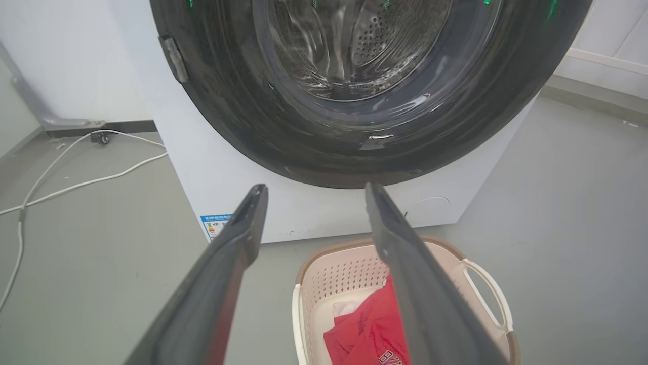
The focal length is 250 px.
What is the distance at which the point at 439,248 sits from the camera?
1.467 feet

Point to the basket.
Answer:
[343,268]

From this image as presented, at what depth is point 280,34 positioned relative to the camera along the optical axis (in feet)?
1.07
